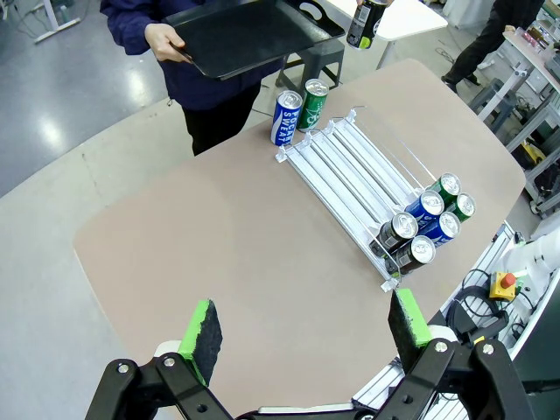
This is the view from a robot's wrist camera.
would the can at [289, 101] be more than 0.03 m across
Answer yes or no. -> yes
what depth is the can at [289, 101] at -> around 0.61 m
